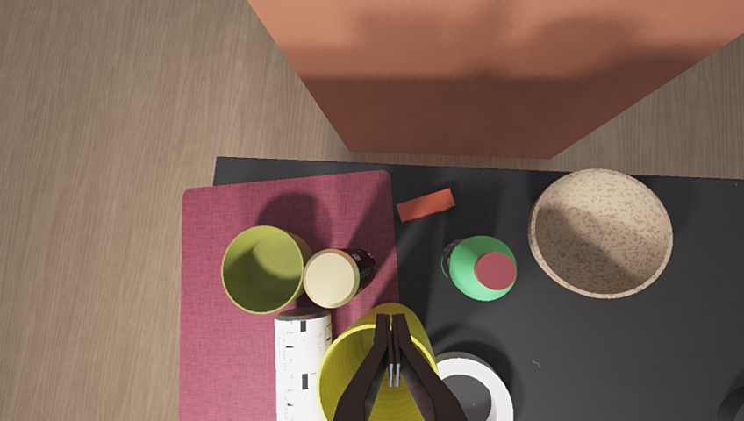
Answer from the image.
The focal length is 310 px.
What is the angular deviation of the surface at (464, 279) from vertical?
29°
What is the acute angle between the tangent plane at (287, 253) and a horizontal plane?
0°
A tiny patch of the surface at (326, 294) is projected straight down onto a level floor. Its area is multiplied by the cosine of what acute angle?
0°
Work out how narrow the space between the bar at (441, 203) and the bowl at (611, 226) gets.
8 centimeters
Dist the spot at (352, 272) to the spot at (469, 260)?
10 centimeters
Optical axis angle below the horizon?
80°
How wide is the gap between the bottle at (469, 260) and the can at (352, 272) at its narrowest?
8 centimeters
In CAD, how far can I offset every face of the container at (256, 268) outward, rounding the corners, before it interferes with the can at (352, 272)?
3 centimeters
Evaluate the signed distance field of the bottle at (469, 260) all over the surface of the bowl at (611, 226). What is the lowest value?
4 centimeters
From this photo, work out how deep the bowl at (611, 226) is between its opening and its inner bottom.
5 centimeters
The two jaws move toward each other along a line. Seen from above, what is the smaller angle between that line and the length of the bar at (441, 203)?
17°
